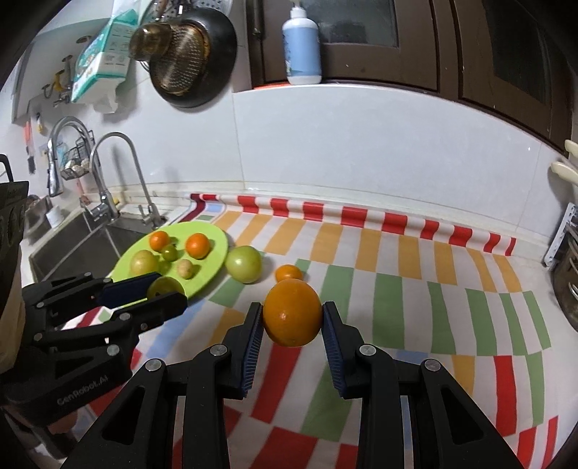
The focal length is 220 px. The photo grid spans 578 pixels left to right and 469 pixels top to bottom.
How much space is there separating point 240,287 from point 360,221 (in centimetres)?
23.6

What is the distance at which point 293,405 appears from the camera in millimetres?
168

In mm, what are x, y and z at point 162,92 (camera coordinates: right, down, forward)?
(-267, -320, 315)

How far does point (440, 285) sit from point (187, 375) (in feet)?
1.057

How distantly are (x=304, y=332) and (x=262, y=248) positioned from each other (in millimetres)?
262

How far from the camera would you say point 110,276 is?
31.8 centimetres

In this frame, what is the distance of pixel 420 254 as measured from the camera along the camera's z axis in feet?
1.053

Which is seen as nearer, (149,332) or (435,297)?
(149,332)

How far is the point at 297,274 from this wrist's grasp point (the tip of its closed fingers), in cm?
14.6

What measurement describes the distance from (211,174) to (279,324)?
44.2 centimetres

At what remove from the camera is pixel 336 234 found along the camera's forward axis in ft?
1.232

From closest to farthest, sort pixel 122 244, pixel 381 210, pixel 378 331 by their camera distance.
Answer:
pixel 378 331 < pixel 381 210 < pixel 122 244

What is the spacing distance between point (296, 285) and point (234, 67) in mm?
413

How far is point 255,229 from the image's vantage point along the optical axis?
40.5 cm

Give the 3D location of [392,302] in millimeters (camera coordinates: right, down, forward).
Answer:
(127, 69, 256)

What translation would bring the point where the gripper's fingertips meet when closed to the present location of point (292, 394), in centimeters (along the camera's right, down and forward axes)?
(-0.1, 10.1, 4.8)

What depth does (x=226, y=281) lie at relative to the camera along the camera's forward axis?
301mm

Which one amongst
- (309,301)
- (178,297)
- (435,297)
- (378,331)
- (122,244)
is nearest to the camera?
(309,301)

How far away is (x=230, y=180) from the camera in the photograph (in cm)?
44.9

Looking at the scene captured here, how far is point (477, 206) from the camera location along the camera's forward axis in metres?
0.298

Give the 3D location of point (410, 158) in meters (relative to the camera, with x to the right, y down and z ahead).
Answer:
(0.193, -0.146, 0.305)

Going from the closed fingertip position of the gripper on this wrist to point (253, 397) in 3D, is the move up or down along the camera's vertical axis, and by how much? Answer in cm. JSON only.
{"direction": "down", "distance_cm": 10.5}

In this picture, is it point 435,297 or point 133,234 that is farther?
point 133,234

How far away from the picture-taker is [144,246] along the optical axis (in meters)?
0.359

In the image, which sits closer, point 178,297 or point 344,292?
point 178,297

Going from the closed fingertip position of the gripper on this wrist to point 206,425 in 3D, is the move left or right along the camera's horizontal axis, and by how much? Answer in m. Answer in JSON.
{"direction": "left", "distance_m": 0.024}

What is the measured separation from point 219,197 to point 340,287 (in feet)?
1.033
